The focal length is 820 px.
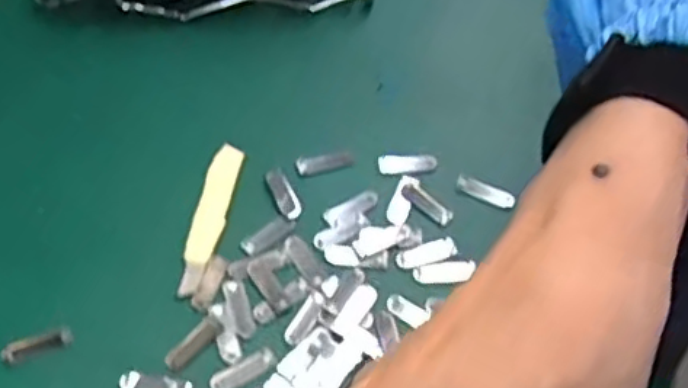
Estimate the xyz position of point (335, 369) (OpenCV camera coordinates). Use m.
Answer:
(-0.004, 0.071, 0.329)

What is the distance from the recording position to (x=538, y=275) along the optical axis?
0.653ft

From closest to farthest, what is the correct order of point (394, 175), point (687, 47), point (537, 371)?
1. point (537, 371)
2. point (687, 47)
3. point (394, 175)

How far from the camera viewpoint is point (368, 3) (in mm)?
473

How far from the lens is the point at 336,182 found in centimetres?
39.0

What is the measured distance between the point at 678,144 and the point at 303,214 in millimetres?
194

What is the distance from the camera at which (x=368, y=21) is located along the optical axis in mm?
467

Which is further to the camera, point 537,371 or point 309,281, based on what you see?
point 309,281

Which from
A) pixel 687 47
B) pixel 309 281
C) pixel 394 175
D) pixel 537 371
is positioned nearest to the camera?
pixel 537 371

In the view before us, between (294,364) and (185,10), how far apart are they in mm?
222

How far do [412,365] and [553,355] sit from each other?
3.4 cm

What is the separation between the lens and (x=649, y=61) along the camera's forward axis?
22.9cm

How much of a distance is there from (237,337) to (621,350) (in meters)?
0.183

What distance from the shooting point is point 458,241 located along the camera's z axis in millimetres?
373

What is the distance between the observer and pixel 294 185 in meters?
0.387

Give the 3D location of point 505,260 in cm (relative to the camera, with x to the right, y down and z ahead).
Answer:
(4.1, 1.7, 21.1)

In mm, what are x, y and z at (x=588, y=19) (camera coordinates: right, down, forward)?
(74, -53, 257)

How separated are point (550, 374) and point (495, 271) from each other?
0.031 meters

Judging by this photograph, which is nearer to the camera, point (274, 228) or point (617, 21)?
point (617, 21)

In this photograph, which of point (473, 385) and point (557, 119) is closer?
point (473, 385)

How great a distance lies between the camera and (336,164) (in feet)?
1.301

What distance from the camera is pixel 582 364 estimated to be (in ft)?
0.625

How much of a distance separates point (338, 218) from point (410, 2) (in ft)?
0.507
